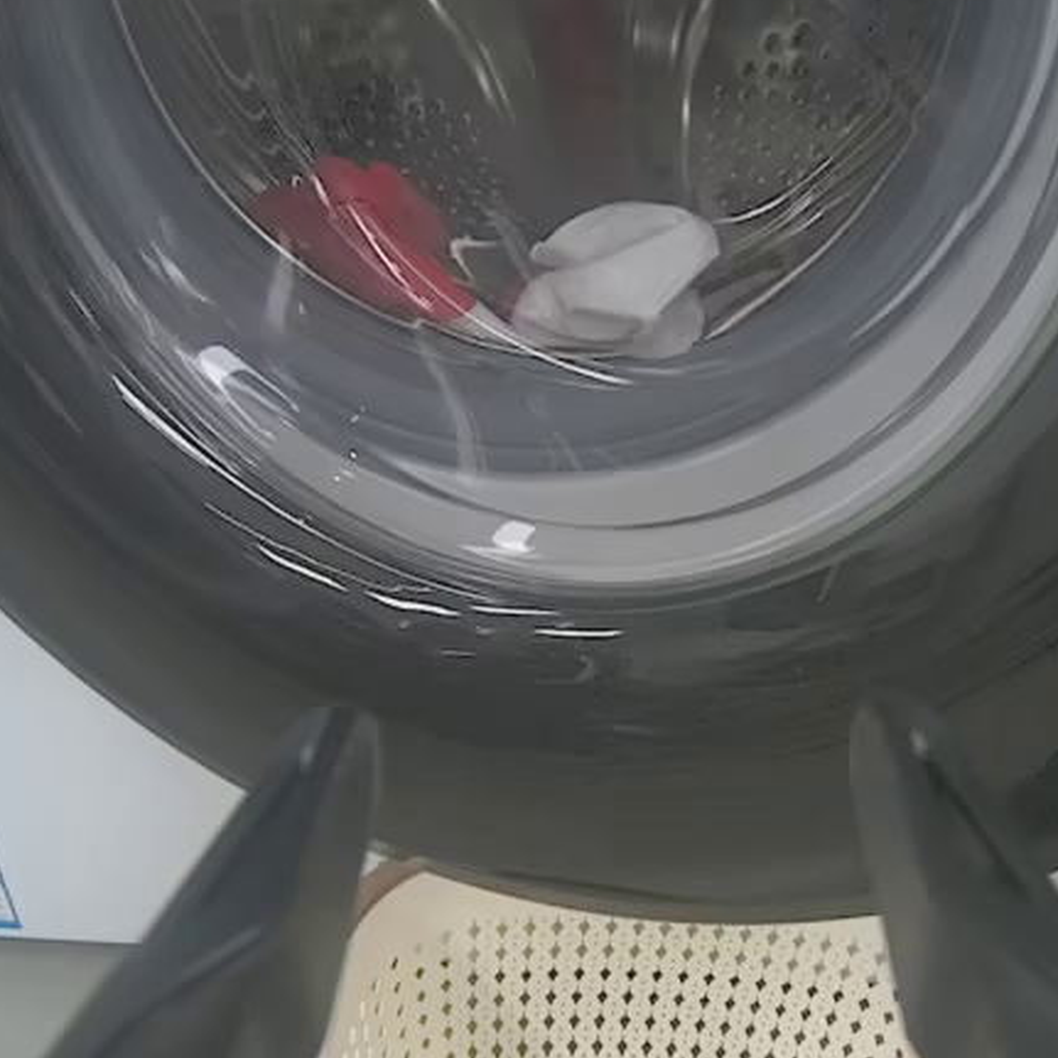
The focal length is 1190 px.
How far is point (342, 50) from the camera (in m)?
0.44
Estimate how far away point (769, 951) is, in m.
0.57
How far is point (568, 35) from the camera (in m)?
0.45
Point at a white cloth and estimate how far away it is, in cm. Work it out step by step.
Position in the image: (617, 276)
Edges: (606, 351), (622, 202)
Size in the image = √((622 − 606)² + (351 − 202)²) = 150 px
Physical size ≈ 6.3 cm
Depth = focal length × physical size / size in the image = 1190 × 6.3 / 150 = 50.0 cm
